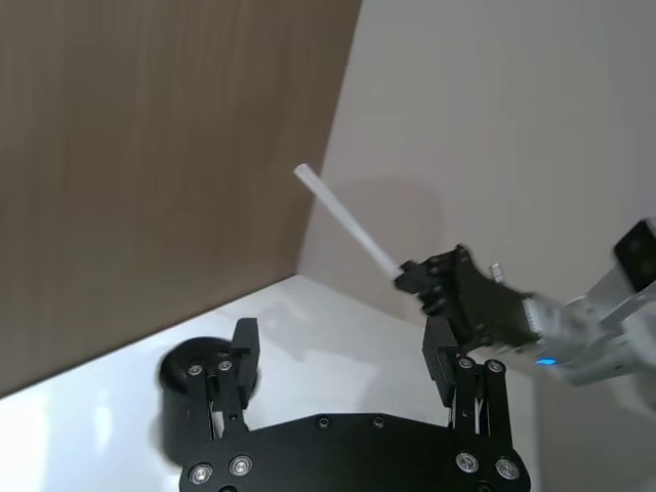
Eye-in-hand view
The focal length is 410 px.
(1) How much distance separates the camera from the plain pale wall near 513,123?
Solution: 65.4 centimeters
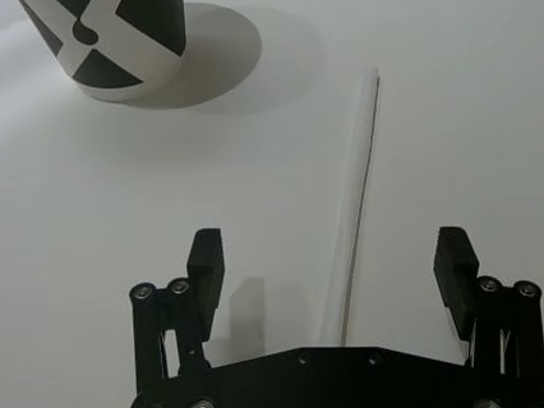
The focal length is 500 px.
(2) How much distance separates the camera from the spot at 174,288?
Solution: 15.7 centimeters
